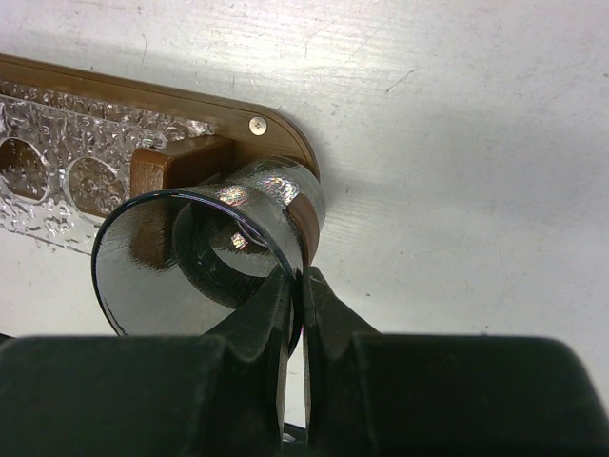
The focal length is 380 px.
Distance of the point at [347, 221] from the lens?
about 0.267 m
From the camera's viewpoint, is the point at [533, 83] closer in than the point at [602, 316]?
yep
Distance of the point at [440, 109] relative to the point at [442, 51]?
about 0.033 m
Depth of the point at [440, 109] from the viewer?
about 0.232 m
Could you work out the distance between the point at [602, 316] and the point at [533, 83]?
about 0.164 m
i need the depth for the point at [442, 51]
about 0.221 m
